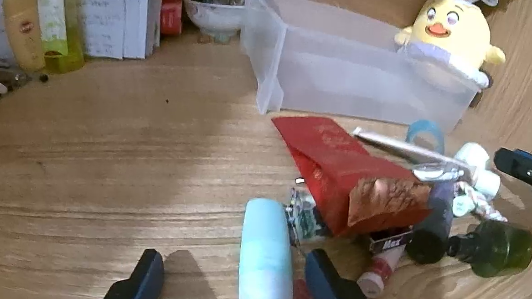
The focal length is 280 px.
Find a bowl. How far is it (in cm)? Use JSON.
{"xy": [216, 16], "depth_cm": 30.1}
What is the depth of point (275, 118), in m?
0.217
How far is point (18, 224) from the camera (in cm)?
12.8
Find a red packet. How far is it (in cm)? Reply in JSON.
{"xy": [340, 172], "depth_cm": 12.9}
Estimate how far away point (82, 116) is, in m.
0.201
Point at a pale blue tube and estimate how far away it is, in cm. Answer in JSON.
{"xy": [264, 271], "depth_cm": 11.6}
